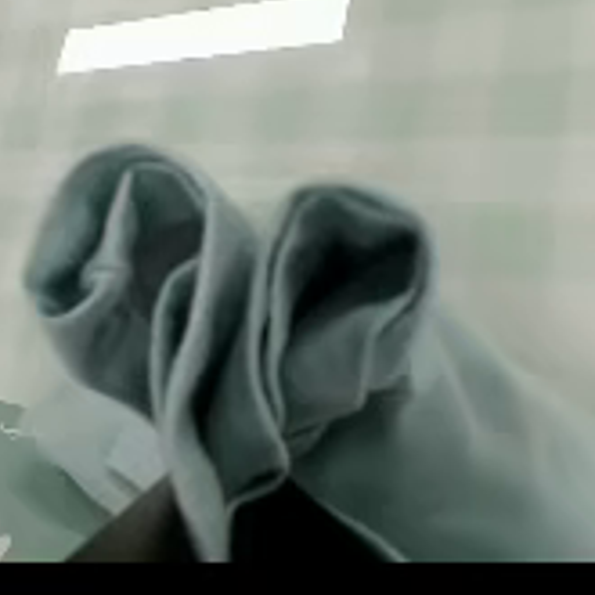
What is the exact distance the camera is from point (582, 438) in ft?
1.214

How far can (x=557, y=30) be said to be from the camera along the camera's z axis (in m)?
0.455

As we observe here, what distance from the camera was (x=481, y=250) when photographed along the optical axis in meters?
0.435

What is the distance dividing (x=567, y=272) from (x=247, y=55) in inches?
10.10

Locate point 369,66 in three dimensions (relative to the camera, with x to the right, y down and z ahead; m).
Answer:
(0.042, -0.137, 0.500)

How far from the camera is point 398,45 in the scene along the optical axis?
49.5 cm

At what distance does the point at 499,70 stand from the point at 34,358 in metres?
0.345

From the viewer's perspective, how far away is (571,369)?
0.399 m

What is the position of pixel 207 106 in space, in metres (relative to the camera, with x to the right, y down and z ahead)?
(-0.060, -0.127, 0.548)

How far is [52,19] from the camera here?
650 millimetres

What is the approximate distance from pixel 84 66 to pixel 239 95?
152mm

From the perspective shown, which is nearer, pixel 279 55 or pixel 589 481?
pixel 589 481

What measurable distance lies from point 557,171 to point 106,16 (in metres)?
0.367

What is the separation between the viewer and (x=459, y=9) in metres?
0.486

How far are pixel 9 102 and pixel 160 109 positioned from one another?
158 mm

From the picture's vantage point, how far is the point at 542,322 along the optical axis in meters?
0.411

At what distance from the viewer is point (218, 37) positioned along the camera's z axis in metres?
0.563

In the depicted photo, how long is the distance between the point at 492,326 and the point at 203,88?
26.0 cm

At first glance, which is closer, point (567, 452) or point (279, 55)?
point (567, 452)

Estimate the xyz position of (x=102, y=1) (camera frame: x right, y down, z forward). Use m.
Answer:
(-0.150, -0.229, 0.629)
